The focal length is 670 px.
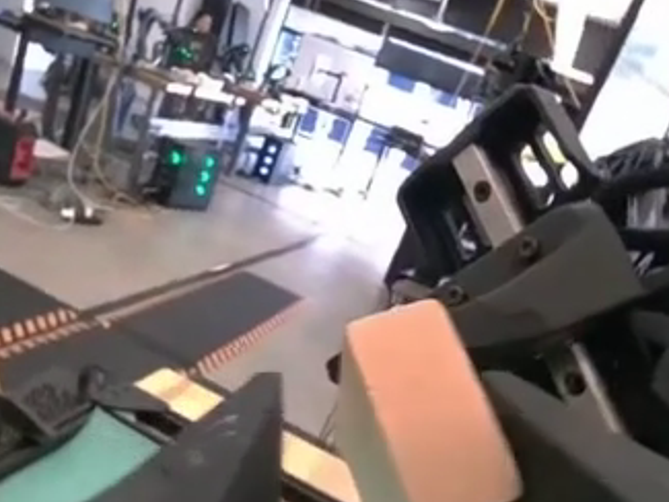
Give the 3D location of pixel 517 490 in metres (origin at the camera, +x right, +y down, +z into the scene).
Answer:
(0.024, 0.032, 0.086)

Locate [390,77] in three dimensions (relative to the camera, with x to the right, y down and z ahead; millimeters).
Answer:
(440, -1395, 5506)

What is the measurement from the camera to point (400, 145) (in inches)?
220.60

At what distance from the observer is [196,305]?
127.14 inches

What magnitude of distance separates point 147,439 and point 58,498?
12.2cm

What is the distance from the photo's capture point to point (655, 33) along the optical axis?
3.096 feet

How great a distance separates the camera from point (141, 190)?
456.5 centimetres

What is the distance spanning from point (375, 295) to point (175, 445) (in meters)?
4.321

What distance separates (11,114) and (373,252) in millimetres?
2694

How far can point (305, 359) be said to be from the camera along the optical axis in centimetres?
310.9

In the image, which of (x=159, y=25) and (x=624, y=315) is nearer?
(x=624, y=315)

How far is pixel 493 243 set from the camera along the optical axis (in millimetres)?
208

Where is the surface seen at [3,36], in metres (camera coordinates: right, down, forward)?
(-2.106, -1.361, 4.239)

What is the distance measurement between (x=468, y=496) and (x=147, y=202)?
465.0 cm

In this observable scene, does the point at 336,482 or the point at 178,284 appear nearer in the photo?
the point at 336,482

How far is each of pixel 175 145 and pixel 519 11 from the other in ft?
9.408

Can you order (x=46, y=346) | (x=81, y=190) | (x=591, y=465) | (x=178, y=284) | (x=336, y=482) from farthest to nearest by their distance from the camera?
(x=81, y=190)
(x=178, y=284)
(x=46, y=346)
(x=336, y=482)
(x=591, y=465)

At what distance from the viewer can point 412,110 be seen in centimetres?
553.8

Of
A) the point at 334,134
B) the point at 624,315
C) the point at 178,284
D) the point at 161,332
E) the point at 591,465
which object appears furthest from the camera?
the point at 334,134

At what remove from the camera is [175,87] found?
15.315 ft

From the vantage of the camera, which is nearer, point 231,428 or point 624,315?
point 231,428

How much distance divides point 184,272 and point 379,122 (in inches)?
102.12

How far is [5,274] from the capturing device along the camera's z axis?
2.802m
